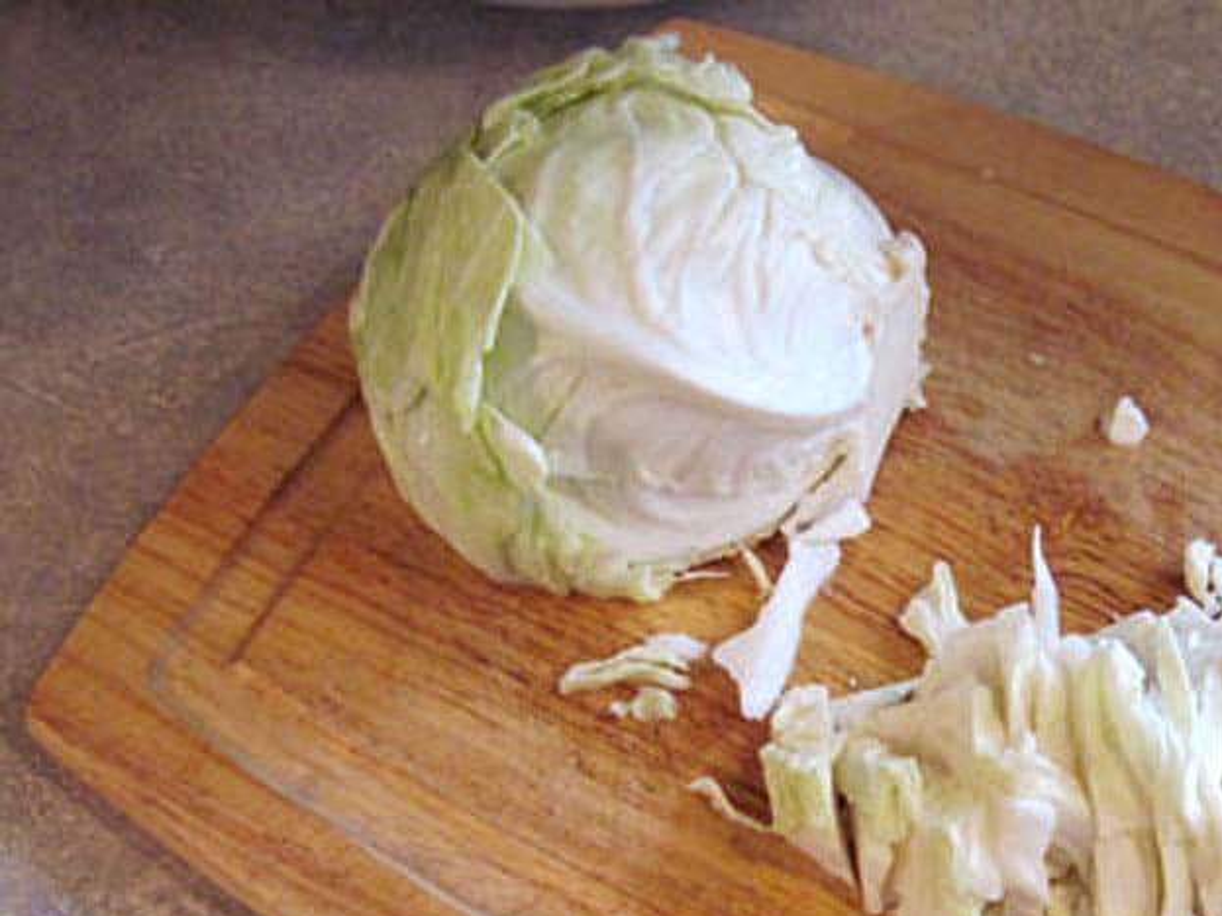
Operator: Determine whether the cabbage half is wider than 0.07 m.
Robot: yes
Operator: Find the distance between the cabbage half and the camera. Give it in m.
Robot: 0.759 m
